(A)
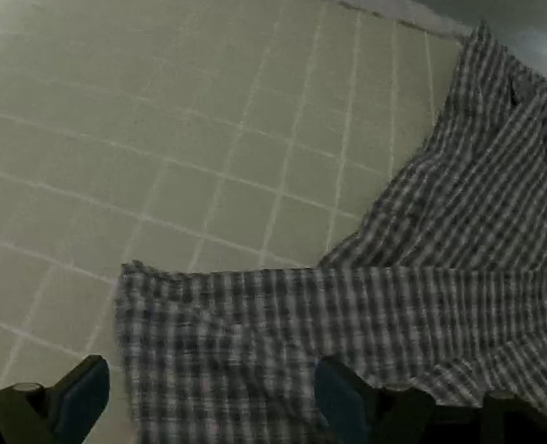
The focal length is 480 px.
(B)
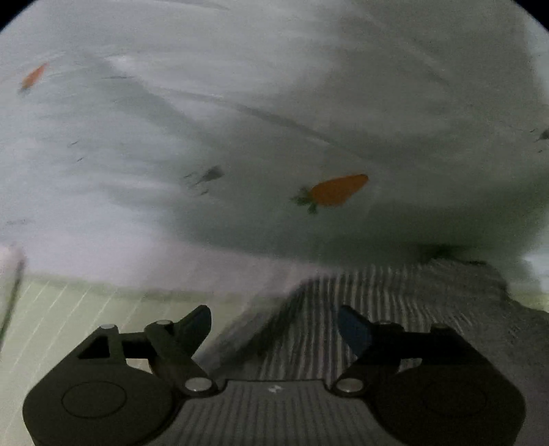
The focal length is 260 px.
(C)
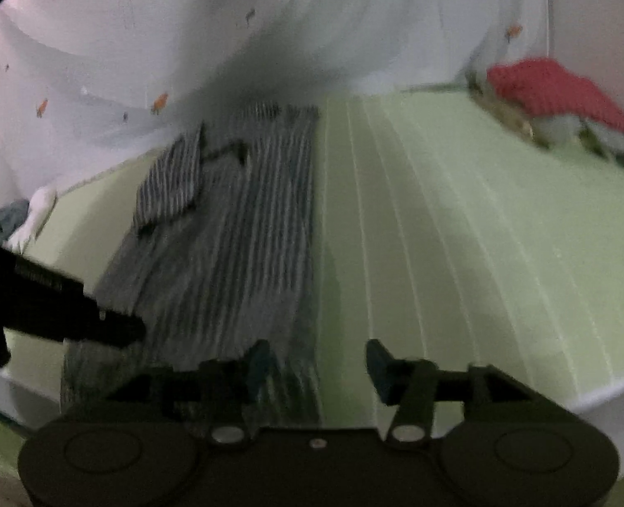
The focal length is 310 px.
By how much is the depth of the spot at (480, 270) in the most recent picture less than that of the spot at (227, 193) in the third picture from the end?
5.7cm.

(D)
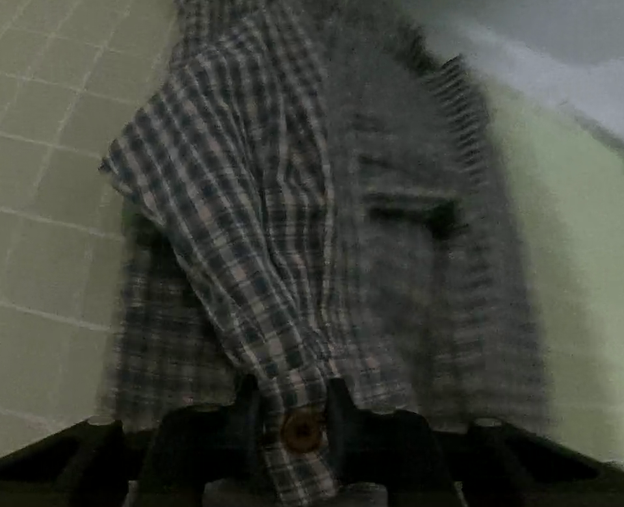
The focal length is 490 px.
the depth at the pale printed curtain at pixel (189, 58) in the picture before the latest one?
About 55.8cm.

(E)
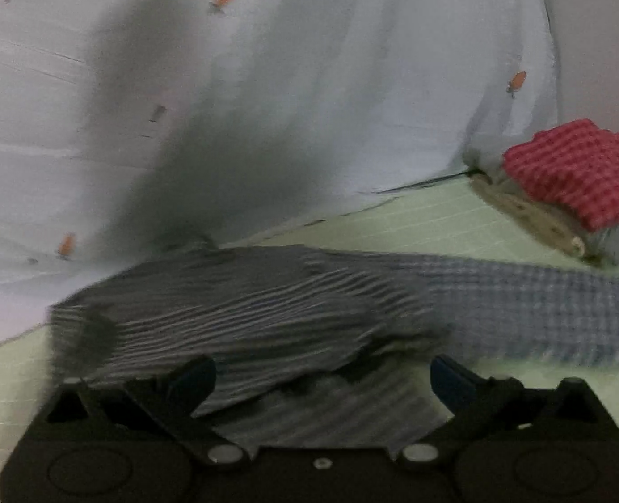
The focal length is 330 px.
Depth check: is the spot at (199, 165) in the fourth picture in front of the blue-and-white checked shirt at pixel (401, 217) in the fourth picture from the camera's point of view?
Yep.

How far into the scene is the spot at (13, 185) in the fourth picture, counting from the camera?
About 21.4cm.

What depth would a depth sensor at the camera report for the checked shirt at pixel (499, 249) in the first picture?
About 31.8cm.

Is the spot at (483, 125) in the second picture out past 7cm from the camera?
Yep.

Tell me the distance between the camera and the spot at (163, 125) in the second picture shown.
About 21.1cm.

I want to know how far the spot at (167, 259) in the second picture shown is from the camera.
About 27.9cm.

